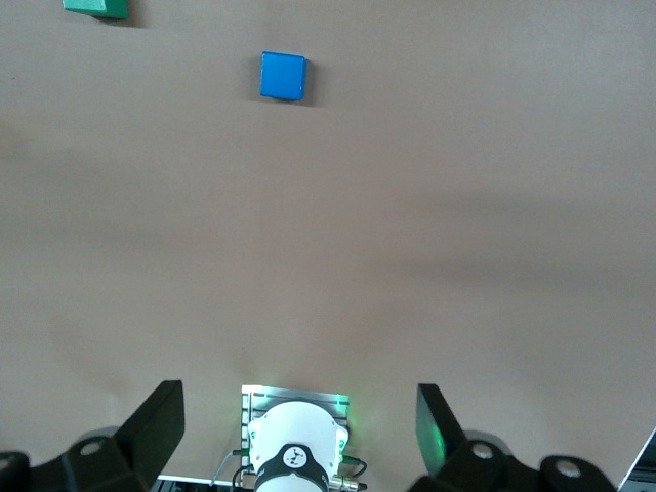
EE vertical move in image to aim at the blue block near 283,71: Up
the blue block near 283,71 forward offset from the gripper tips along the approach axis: 13.3 in
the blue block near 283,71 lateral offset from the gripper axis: 1.7 in to the left
